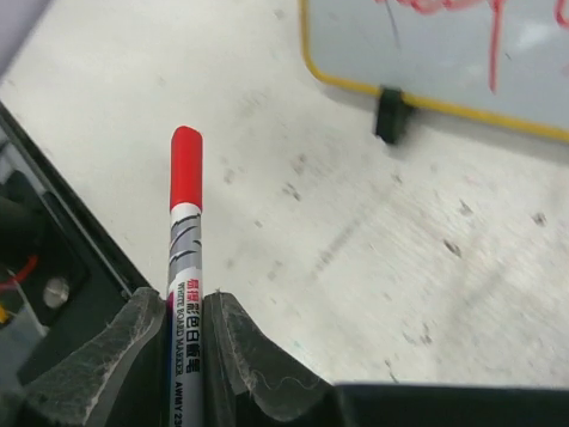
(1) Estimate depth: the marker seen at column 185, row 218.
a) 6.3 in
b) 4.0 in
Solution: a
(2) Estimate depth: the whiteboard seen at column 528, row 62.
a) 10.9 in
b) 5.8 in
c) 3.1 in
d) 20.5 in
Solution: a
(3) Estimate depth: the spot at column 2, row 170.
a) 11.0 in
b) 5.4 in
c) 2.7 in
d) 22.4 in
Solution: d
